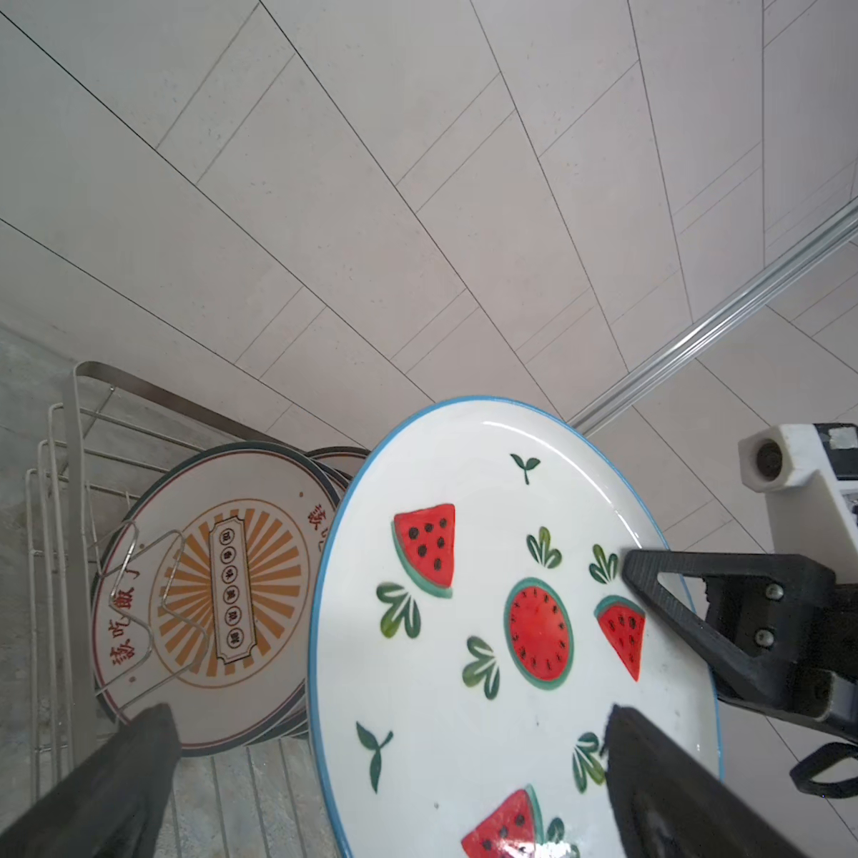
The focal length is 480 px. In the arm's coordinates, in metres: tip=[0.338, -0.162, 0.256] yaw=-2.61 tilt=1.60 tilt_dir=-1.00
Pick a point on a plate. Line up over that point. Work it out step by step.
Plate: pixel (485, 638)
Where the gripper would land: below the image
Offset right in the image ≈ 0.064 m
Offset up in the image ≈ 0.078 m
Image right, in the arm's axes = (cos(yaw), sin(yaw)) = (cos(-2.61), sin(-2.61)) = (-0.862, -0.507)
Image up, in the arm's axes = (-sin(yaw), cos(yaw)) = (0.507, -0.862)
Move = offset right × image right + offset up × image up = 0.064 × (-0.862, -0.507) + 0.078 × (0.507, -0.862) = (-0.016, -0.100) m
Target = tip + move = (0.338, -0.162) + (-0.016, -0.100) = (0.322, -0.262) m
Distance to move = √((-0.016)² + (-0.100)²) = 0.101 m
Lined up already (within 0.02 m)? 0.101 ≥ 0.02, so no
